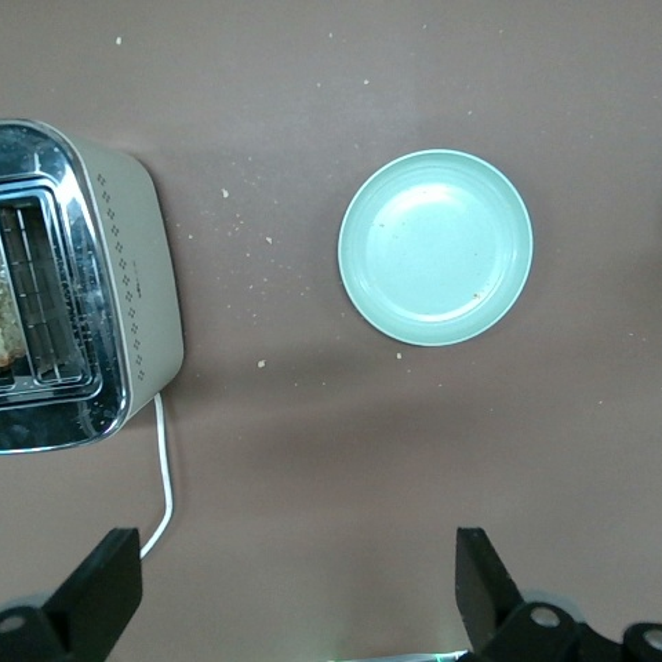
Panning which way, left or right, would bring the blue plate at 435,237 through the centre of the view before it exits?
Right.

What sign is the blue plate at 435,237's horizontal offset from centre if leftward counts as positive, negative or positive?
Negative.

Which half of the picture (right or left) would you mask so that the toaster at 61,206 disappears?
Left.

Does dragging the toaster at 61,206 rightward take it away from the middle of the image?
No.

